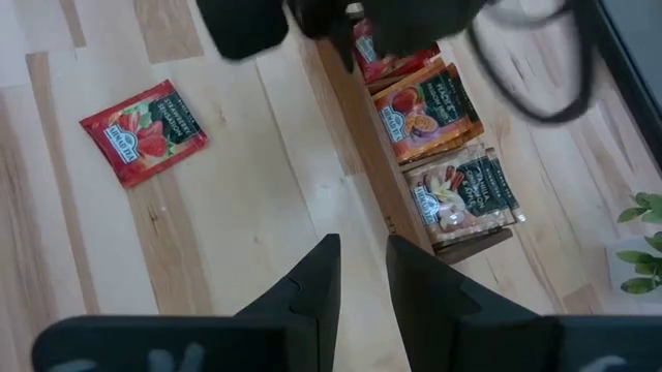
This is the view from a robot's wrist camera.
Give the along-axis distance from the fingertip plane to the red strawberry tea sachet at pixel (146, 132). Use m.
0.17 m
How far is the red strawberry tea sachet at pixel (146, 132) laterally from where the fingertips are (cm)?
left: 16 cm
